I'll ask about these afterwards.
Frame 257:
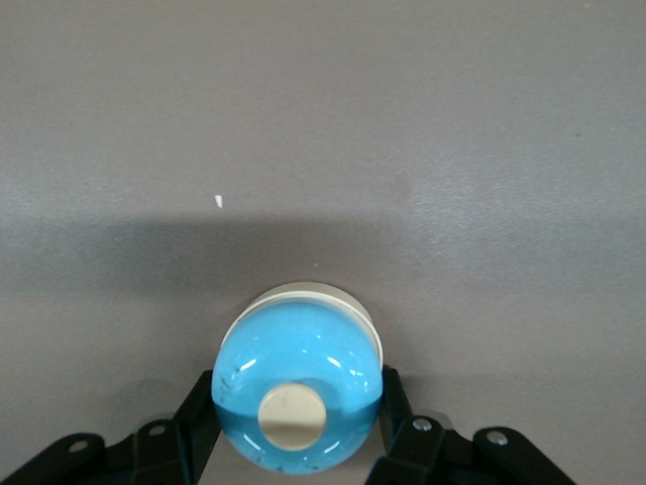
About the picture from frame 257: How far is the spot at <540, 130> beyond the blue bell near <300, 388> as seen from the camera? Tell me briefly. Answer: Around 3.9 cm, I think.
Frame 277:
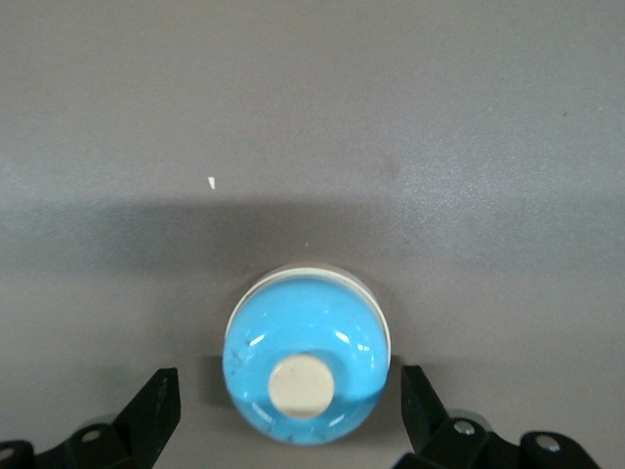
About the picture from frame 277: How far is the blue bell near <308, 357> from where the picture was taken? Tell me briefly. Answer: 11.1 cm, roughly.
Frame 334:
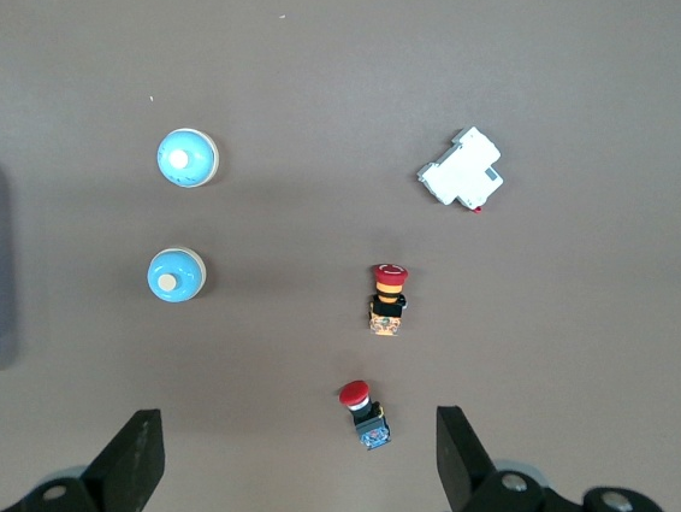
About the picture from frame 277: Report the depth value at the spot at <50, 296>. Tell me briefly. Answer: Around 15.7 cm.
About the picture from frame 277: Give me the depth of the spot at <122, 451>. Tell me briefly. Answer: Roughly 9.6 cm from the viewpoint.
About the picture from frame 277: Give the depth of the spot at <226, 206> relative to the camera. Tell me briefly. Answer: Maybe 15.2 cm.
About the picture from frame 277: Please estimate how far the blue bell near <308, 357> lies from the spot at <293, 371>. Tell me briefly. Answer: approx 0.6 cm
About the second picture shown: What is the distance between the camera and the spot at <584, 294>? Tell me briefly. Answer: Approximately 14.9 cm.
